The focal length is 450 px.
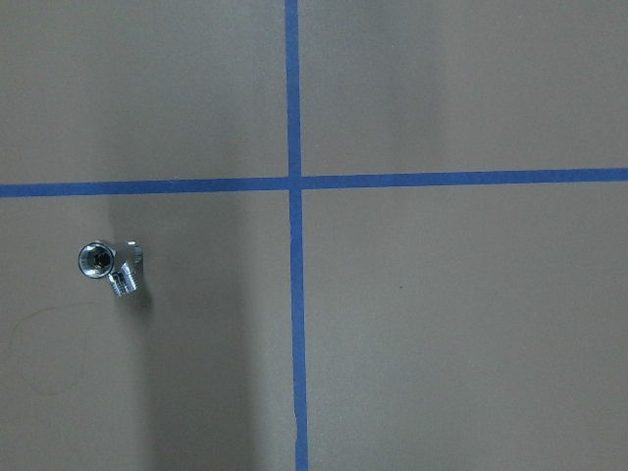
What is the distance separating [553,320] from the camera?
0.360m

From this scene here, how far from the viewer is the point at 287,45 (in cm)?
35.0

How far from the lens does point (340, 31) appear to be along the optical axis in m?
0.350

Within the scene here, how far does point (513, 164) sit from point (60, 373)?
39.4 cm

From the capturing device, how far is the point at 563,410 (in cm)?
36.2

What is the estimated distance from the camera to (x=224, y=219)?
355 millimetres

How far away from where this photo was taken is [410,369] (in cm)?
36.0

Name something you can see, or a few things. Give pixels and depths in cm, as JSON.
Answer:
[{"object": "pipe", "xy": [113, 268], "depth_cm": 30.0}]

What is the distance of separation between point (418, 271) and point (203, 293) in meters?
0.170

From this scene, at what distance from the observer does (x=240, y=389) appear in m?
0.360

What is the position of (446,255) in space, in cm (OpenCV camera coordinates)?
(10.5, 1.7, 35.7)

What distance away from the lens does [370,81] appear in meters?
0.352

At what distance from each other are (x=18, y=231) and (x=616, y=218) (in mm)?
472

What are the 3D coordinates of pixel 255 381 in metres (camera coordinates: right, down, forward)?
(-0.047, 0.117, 0.360)

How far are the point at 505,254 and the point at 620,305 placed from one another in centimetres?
10.2
